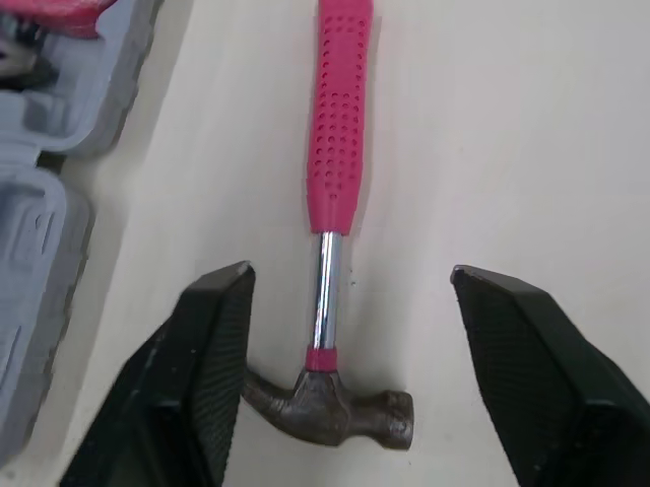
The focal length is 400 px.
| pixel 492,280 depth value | 8.4cm |
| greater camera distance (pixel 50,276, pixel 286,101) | pixel 286,101 |
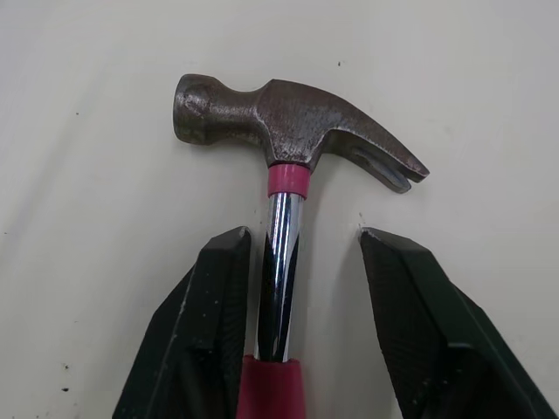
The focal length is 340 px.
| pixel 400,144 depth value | 9.3cm |
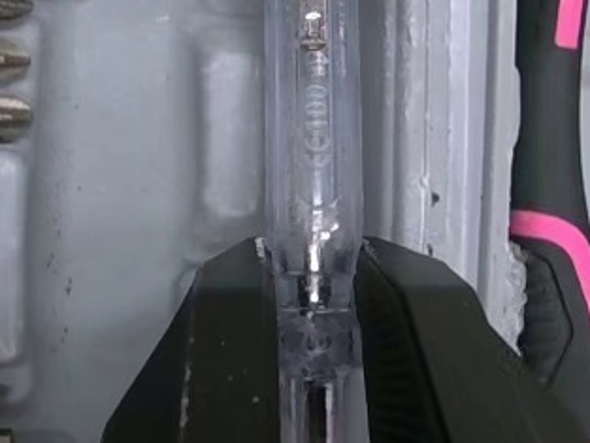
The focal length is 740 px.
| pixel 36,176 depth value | 10.6cm |
